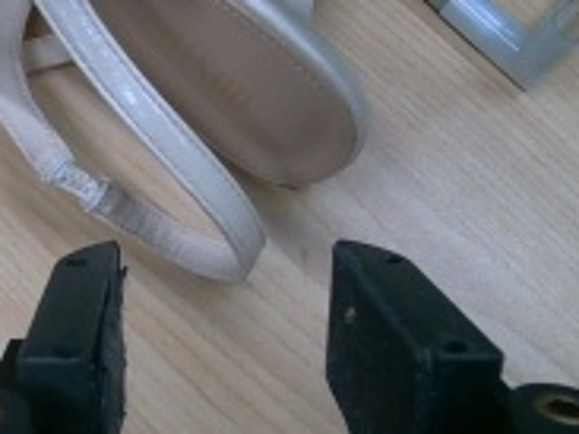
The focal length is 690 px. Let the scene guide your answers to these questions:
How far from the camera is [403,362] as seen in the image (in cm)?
7.8

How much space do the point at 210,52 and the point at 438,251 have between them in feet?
0.287

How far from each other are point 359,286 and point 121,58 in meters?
0.083

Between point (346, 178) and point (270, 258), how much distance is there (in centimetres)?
3.2

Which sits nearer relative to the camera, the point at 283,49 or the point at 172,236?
the point at 283,49

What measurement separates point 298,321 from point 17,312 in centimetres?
7.8

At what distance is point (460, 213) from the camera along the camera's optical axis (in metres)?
0.210

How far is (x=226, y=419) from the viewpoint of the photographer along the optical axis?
0.602ft

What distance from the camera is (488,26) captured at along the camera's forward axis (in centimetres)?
21.4

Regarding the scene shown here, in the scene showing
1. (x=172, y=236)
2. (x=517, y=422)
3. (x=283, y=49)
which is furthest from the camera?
(x=172, y=236)

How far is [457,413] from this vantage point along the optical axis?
7.5cm

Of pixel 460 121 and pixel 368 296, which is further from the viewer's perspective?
pixel 460 121

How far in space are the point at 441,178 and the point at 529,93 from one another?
0.039 meters

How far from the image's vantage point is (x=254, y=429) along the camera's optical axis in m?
0.185

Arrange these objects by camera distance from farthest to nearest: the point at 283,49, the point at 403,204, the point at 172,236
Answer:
the point at 403,204 > the point at 172,236 > the point at 283,49

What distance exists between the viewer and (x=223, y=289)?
0.191 meters

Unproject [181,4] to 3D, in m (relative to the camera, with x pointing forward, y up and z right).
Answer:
(0.158, 0.049, -0.025)

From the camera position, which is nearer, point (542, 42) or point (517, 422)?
point (517, 422)

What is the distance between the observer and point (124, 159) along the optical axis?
0.193 m

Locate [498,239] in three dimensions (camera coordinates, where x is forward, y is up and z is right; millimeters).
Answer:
(210, -7, 58)

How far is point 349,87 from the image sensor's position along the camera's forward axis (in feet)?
0.534

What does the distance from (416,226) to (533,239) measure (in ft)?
0.112

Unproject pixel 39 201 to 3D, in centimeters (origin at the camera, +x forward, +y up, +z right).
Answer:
(18.6, 0.5, -7.0)
